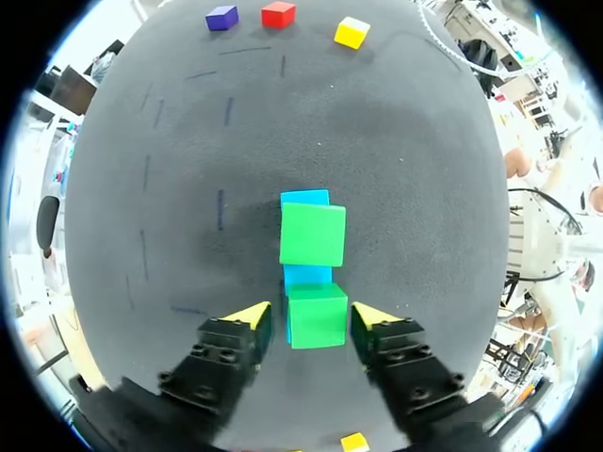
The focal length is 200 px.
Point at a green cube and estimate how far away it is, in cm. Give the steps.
Position in the image: (313, 230)
Endpoints: (280, 233), (343, 236)
Size in pixels = sqrt((343 - 280)**2 + (236 - 233)**2) = 63 px
Actual size ~ 3.0 cm
Distance = focal length * actual size / size in pixels = 200 * 3.0 / 63 = 9.5 cm
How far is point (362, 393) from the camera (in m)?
0.164
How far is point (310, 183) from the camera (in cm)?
15.3
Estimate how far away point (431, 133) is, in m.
0.167
